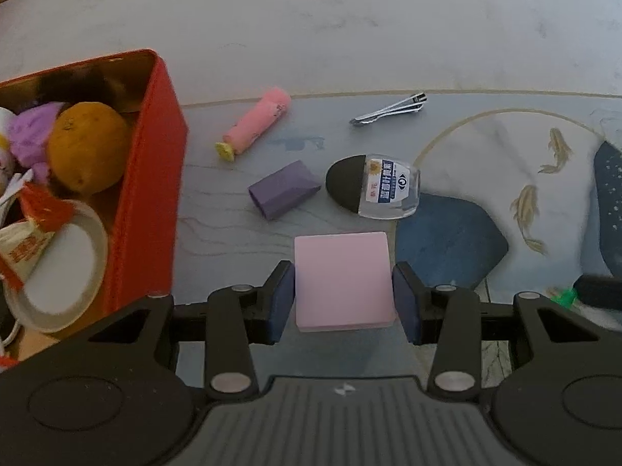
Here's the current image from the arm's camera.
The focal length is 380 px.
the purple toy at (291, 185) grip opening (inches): 0.9
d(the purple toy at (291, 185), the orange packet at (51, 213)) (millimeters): 138
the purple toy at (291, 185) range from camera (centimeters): 21.3
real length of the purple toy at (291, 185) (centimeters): 3.7
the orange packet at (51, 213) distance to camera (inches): 6.2
